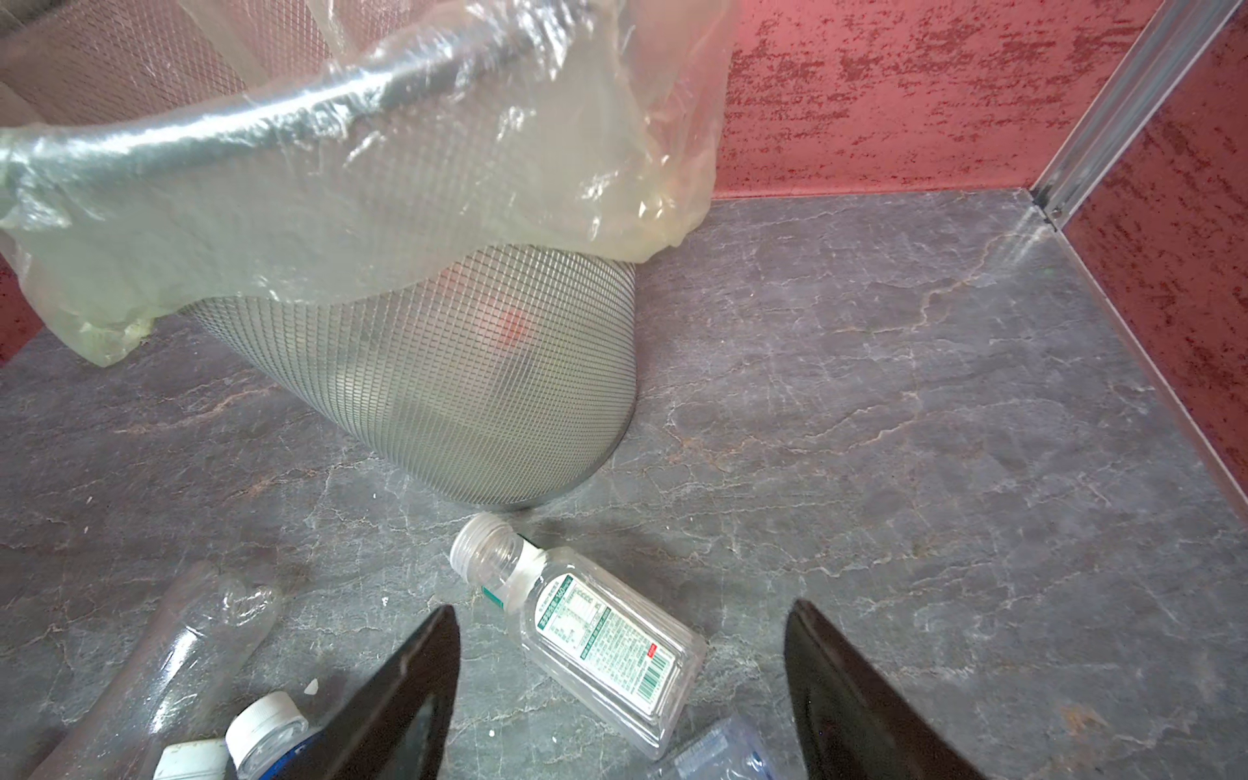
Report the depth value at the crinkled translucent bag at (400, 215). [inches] 4.5 inches
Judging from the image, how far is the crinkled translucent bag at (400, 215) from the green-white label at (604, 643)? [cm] 21.1 centimetres
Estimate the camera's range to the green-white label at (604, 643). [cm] 23.0 centimetres
